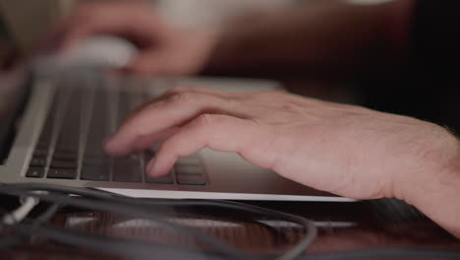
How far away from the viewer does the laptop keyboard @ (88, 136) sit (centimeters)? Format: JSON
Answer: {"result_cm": 44.2}
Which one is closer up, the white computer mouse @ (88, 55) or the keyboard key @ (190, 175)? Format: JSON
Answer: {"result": "keyboard key"}
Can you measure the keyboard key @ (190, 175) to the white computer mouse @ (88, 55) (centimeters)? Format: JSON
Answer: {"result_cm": 32.2}
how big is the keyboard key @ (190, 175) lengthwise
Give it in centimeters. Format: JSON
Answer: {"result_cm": 1.7}
